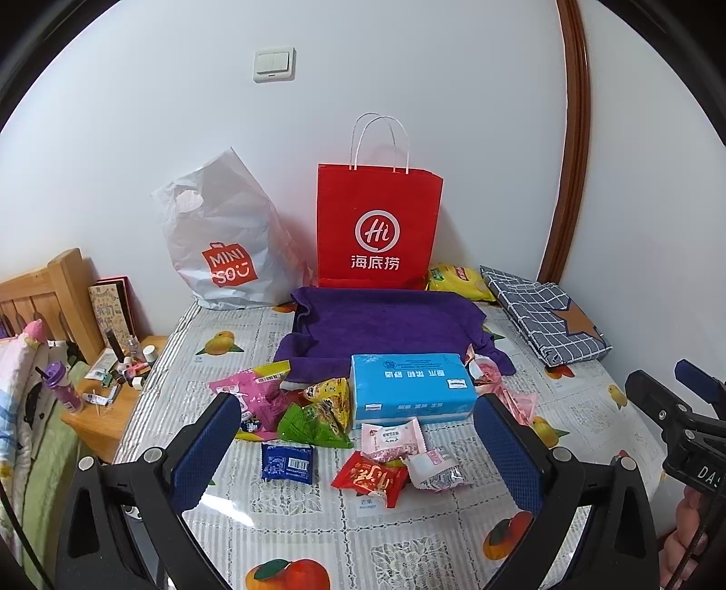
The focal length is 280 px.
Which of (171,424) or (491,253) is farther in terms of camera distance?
(491,253)

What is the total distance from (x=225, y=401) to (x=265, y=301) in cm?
46.5

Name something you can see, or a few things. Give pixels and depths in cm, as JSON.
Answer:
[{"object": "light-blue soft tissue pack", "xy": [410, 386], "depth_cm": 32.4}, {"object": "purple towel", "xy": [380, 324], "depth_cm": 51.9}, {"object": "red paper carrier bag", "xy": [378, 227], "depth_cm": 50.2}, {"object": "fruit-printed plastic tablecloth", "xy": [218, 508], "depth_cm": 21.7}]

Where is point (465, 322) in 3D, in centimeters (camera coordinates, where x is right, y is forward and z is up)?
(20.7, 51.1, -1.3)

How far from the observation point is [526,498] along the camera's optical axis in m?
0.059

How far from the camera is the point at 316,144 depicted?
1.674 ft

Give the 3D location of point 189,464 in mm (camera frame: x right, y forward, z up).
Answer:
(-50, 63, -45)

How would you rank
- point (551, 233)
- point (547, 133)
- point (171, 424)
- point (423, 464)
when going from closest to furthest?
point (423, 464), point (171, 424), point (547, 133), point (551, 233)

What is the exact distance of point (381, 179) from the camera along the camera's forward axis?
1.468 feet

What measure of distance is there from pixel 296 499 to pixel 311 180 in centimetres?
57.9

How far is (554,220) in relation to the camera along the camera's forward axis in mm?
645

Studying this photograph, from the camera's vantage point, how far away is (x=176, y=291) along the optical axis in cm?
64.8

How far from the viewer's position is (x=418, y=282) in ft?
1.874

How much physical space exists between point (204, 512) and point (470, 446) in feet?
1.084

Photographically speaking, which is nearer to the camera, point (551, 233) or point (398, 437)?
point (398, 437)

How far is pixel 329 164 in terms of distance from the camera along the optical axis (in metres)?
0.492

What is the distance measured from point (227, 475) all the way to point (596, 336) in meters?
0.760

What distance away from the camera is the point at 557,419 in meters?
0.340
